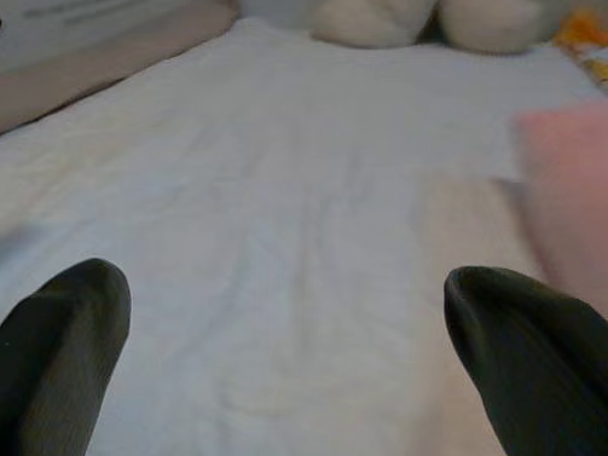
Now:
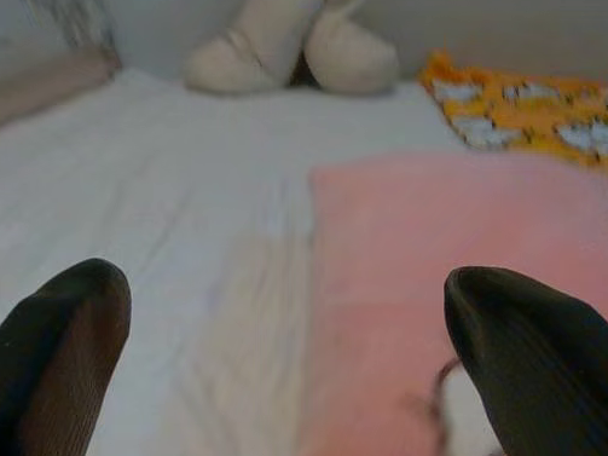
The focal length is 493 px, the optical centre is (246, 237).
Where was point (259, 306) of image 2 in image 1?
[465, 236]
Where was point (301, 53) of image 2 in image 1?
[436, 7]
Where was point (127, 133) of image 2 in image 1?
[275, 78]
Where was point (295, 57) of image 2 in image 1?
[430, 11]
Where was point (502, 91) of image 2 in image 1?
out of view
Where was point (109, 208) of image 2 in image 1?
[287, 144]
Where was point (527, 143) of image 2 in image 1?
out of view
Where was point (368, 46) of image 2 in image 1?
[512, 1]
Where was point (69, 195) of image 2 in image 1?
[245, 130]
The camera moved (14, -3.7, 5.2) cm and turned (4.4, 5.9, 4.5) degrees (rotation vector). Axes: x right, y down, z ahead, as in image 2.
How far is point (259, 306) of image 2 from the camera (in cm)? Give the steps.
Match in image 1: (465, 236)
Lens distortion: small
Corrected for the turn = (465, 236) rotated by (-4.4, -5.9, -4.5) degrees = (408, 259)
Parallax in x = 408 - 259 = 149 px
Pixels from centre = 408 - 246 = 162 px
Depth = (focal length * move right - pixels from centre * move ahead) / parallax = (493 * 14 - 162 * 5.2) / 149 = (6902 - 842.4) / 149 = 6059.6 / 149 = 40.7 cm
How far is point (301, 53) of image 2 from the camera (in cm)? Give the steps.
Match in image 1: (436, 7)
Lens distortion: small
Corrected for the turn = (436, 7) rotated by (-4.4, -5.9, -4.5) degrees = (359, 47)
Parallax in x = 359 - 301 = 58 px
Pixels from centre = 359 - 246 = 113 px
Depth = (focal length * move right - pixels from centre * move ahead) / parallax = (493 * 14 - 113 * 5.2) / 58 = (6902 - 587.6) / 58 = 6314.4 / 58 = 108.9 cm
